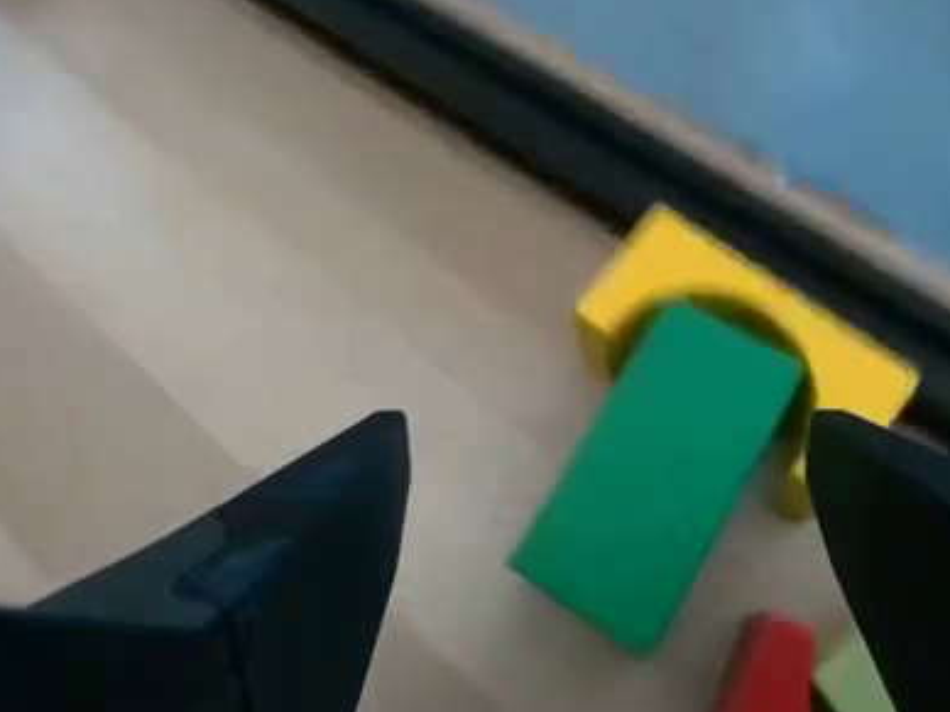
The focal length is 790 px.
Q1. To slide the green block at 625,527 toward the centre of the photo, which side of it should I push, left or right?
A1. right

Q2. To push the green block at 625,527 out of the shot without it ever being centred, should the camera turn left or right?
A2. left

